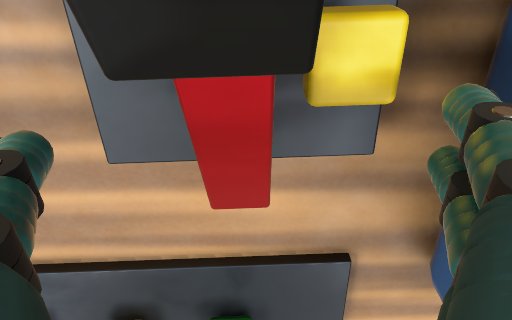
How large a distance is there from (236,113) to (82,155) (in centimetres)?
19.7

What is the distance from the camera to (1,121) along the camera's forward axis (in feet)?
0.845

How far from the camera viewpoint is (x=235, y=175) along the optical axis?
155 mm

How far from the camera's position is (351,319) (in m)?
0.381

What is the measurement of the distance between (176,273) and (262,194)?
0.188m

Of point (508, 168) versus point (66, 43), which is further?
point (66, 43)

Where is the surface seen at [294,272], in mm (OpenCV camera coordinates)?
(34, 100, 326)

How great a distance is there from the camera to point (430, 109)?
260 mm

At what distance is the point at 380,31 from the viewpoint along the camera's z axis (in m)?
0.139

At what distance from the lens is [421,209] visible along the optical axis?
0.307m

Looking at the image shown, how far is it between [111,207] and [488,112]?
0.899 ft

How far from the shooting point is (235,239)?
32.0 centimetres

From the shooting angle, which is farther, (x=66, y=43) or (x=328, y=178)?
(x=328, y=178)

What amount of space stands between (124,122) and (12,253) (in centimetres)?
13.6

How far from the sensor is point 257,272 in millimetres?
325

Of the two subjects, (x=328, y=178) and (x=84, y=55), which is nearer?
(x=84, y=55)

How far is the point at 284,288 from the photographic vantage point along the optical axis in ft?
1.103

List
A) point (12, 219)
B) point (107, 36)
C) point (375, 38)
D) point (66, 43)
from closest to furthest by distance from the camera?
point (107, 36) < point (12, 219) < point (375, 38) < point (66, 43)

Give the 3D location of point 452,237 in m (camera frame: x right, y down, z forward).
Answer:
(0.053, 0.021, 0.099)

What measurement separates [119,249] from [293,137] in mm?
202

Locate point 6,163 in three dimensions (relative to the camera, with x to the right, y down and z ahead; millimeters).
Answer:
(-70, 1, 103)

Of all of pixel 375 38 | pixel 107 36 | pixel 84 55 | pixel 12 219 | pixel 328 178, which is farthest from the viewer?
pixel 328 178
